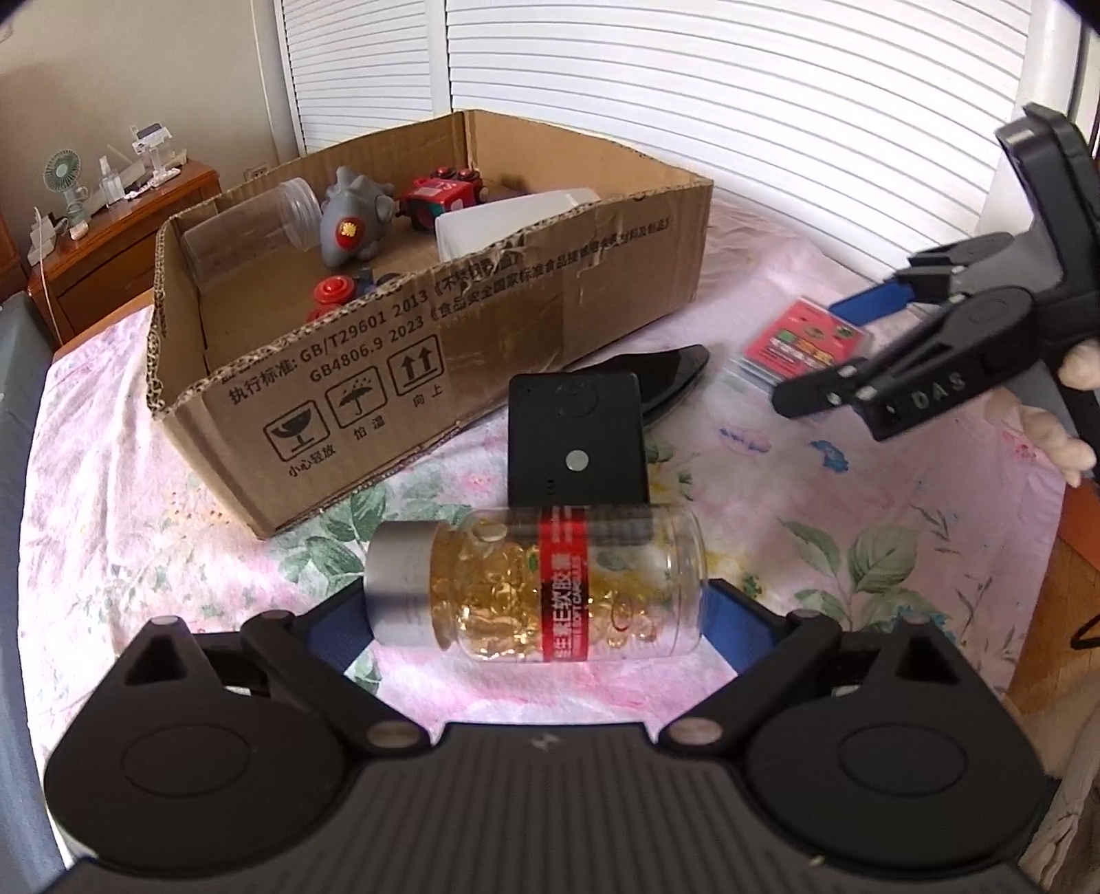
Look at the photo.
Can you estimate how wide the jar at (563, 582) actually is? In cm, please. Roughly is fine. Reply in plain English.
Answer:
The true width of the jar at (563, 582) is 4 cm.
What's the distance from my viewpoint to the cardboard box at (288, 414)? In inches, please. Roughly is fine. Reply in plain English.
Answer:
In this image, the depth of the cardboard box at (288, 414) is roughly 6 in.
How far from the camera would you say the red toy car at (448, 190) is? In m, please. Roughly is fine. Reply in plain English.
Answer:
The camera sees the red toy car at (448, 190) at a depth of 0.28 m.
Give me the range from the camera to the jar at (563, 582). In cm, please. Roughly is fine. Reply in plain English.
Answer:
In camera coordinates, the jar at (563, 582) has a depth of 13 cm.
